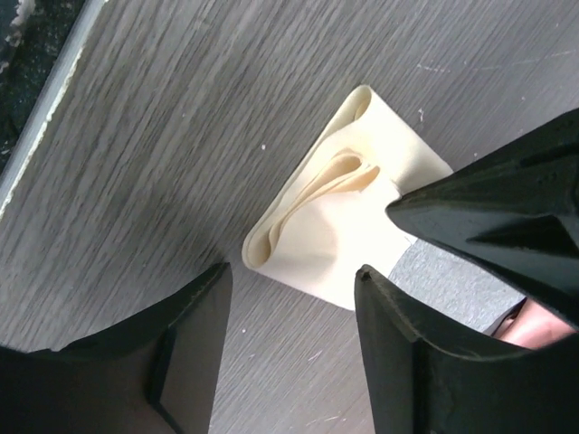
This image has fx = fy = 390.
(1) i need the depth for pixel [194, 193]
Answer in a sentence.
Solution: Along the camera's viewing axis, pixel [194, 193] is 125 millimeters out.
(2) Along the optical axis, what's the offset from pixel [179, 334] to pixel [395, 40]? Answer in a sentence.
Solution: The depth of pixel [395, 40] exceeds that of pixel [179, 334] by 47 millimeters.
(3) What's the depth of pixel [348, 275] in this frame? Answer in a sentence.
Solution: Relative to the camera, pixel [348, 275] sits at a depth of 189 millimeters.
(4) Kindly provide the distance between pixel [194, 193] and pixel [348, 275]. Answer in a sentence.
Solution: Measured in 3D, the distance from pixel [194, 193] to pixel [348, 275] is 94 millimeters.
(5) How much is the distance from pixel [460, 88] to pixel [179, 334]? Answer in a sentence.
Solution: Pixel [460, 88] and pixel [179, 334] are 146 millimeters apart.
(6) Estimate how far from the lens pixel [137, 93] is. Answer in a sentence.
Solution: The depth at pixel [137, 93] is 99 millimeters.
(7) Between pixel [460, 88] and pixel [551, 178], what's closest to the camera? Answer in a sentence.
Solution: Of the two, pixel [460, 88] and pixel [551, 178], the one nearest the camera is pixel [551, 178].
